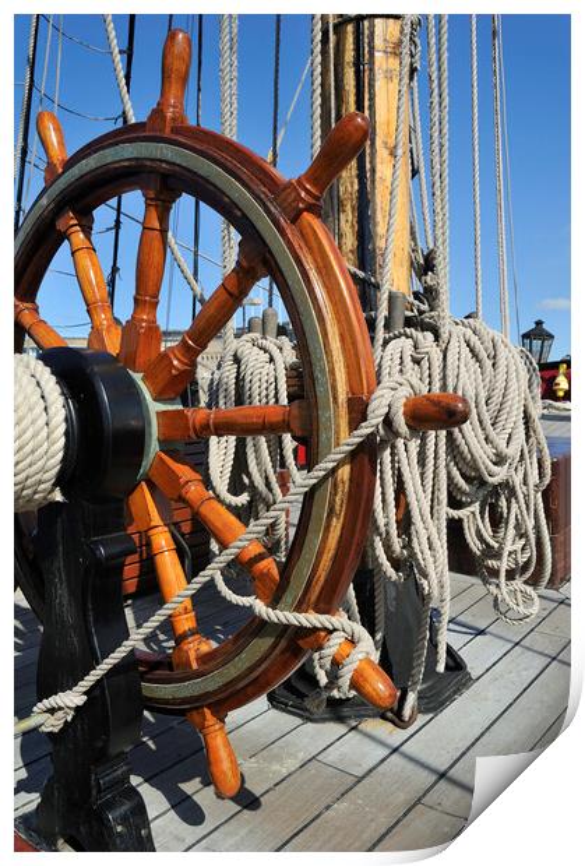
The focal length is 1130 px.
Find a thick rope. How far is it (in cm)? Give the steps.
Pixel: (214, 570)
Opposite edges: (52, 732), (409, 394)
Span in the image = sqrt((409 - 52)**2 + (732 - 394)**2) = 492 px
Physical span ~ 92.0 cm
Depth = focal length * physical span / span in the image = 1130 * 92.0 / 492 = 211.3 cm
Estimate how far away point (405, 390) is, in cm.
204.6
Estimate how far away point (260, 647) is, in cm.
222.6
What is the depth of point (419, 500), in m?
2.490
